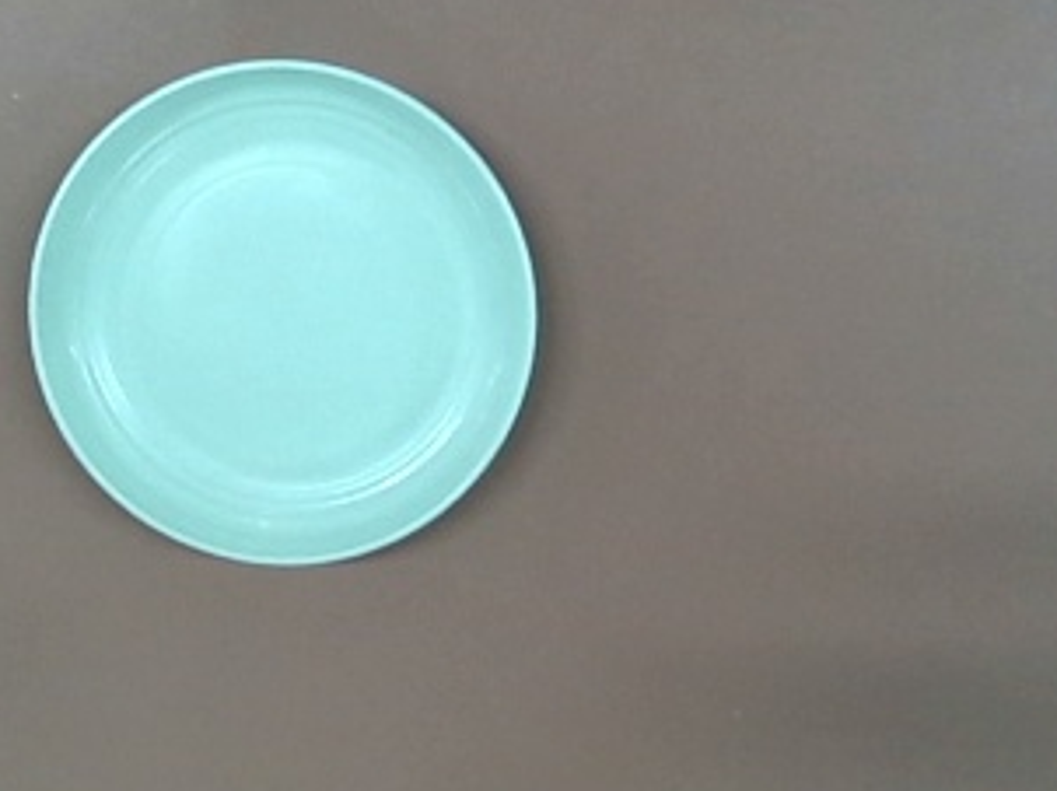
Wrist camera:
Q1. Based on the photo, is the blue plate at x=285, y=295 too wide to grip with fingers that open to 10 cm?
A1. yes

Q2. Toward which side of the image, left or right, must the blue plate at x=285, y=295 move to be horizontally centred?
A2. right

